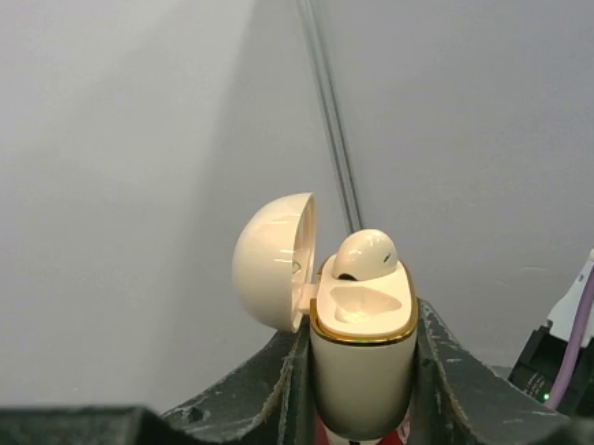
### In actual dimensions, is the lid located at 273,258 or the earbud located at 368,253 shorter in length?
The earbud.

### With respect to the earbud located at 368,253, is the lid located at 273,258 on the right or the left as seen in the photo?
Left.

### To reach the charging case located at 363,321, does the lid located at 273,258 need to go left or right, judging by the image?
Right.

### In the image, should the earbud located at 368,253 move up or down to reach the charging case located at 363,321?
Down.

